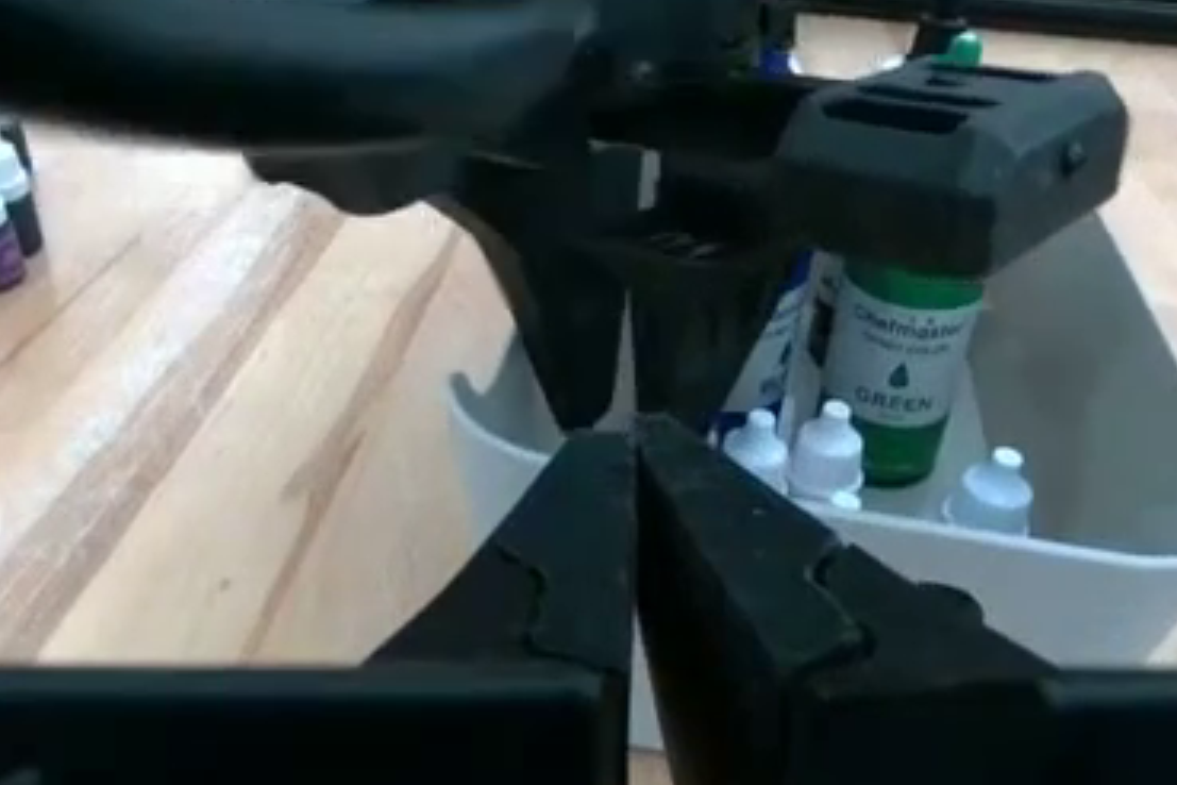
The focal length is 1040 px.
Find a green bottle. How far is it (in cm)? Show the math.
Pixel: (901, 349)
Endpoints: (828, 366), (956, 389)
Span in pixels = sqrt((956 - 828)^2 + (389 - 366)^2) = 130 px
Physical span: about 3.2 cm
Distance = focal length * physical span / span in pixels = 1040 * 3.2 / 130 = 25.6 cm
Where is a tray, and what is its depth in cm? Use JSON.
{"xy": [1162, 493], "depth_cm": 19.6}
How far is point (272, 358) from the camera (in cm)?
33.1
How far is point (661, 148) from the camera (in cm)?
18.0
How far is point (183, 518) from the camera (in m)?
0.269
